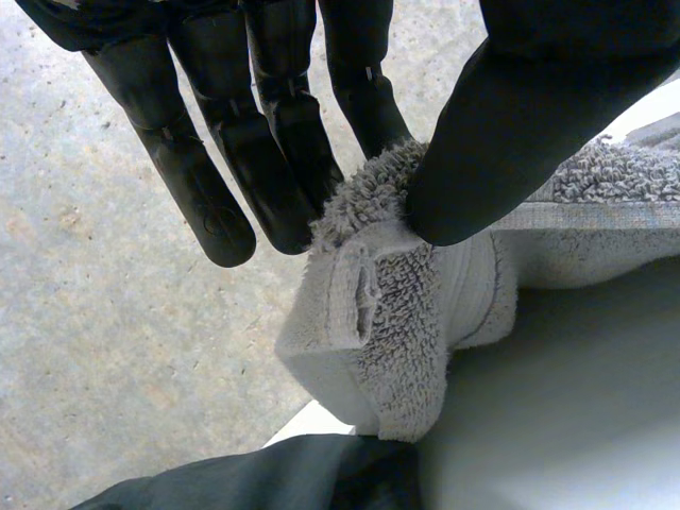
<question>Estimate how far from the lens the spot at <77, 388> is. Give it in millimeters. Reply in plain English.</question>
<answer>The camera sees the spot at <77, 388> at a depth of 537 mm.</answer>
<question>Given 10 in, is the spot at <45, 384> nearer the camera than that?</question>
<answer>nope</answer>
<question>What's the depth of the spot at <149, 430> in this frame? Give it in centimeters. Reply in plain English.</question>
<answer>From the viewpoint of this photo, the spot at <149, 430> is 55.5 cm away.</answer>
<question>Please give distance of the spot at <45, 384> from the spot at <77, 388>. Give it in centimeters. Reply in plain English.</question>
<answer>Measured point to point, the spot at <45, 384> and the spot at <77, 388> are 3.7 cm apart.</answer>
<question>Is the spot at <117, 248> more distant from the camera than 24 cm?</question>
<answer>yep</answer>
